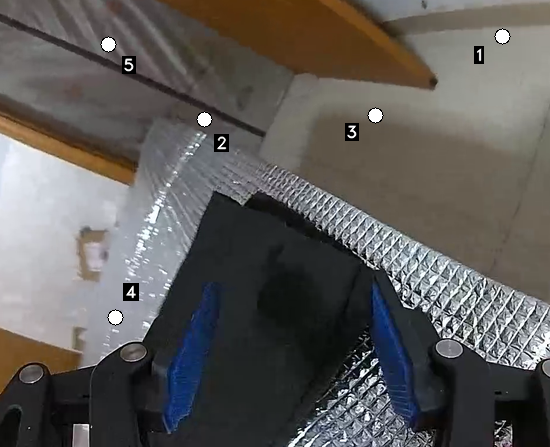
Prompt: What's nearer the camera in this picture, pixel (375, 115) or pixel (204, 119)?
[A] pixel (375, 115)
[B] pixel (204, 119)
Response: [A] pixel (375, 115)

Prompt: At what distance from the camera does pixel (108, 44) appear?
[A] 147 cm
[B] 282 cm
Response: [A] 147 cm

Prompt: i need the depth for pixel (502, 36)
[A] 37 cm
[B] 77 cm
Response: [B] 77 cm

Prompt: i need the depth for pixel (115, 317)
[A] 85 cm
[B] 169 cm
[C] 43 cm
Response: [C] 43 cm

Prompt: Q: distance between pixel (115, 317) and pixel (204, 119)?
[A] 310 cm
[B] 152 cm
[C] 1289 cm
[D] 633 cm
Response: [B] 152 cm

